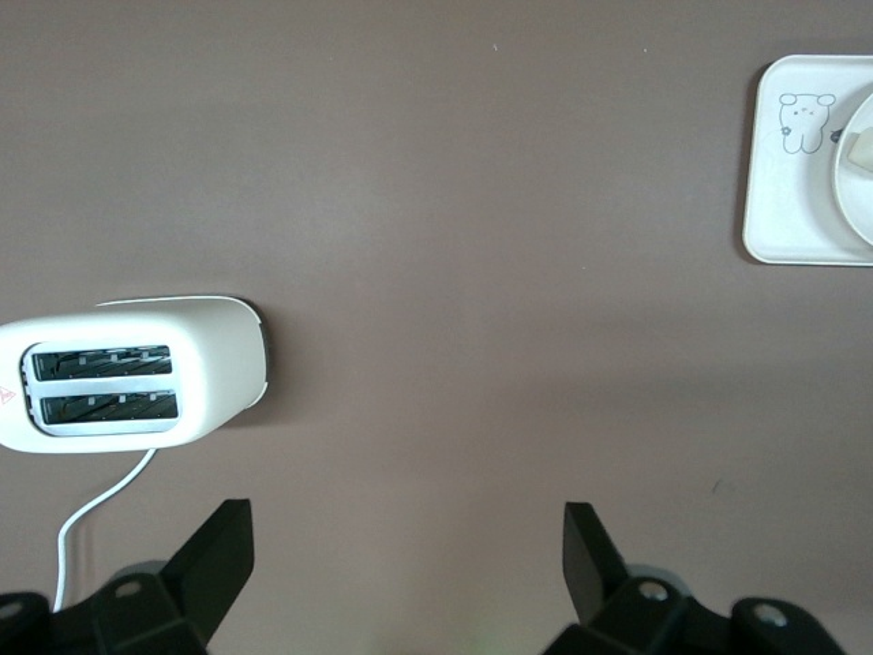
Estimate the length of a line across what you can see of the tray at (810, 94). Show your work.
True size ≈ 22.4 cm
Edge pixels: (808, 56), (808, 264)
Apparent size = 264 - 56 = 208 px
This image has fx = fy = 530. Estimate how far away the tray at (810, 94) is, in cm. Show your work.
Depth = focal length * true size / apparent size = 530 * 22.4 / 208 = 57.1 cm
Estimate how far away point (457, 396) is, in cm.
63.3
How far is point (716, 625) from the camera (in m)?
0.101
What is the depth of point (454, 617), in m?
0.675
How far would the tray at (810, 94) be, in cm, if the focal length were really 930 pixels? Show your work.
Depth = focal length * true size / apparent size = 930 * 22.4 / 208 = 100.2 cm
